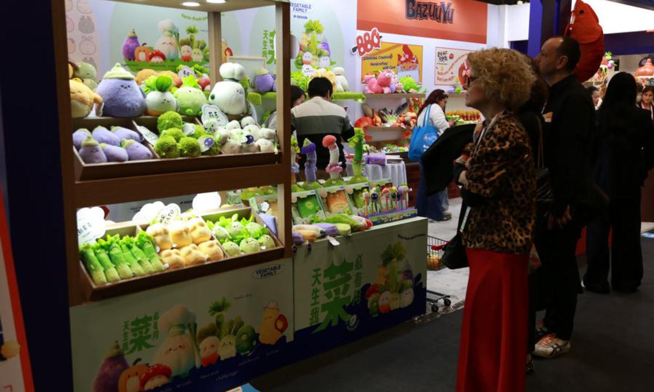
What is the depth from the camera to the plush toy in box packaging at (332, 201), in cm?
411.7
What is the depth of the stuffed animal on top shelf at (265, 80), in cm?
430.1
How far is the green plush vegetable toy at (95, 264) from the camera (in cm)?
279.5
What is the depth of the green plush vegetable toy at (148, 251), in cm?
305.9
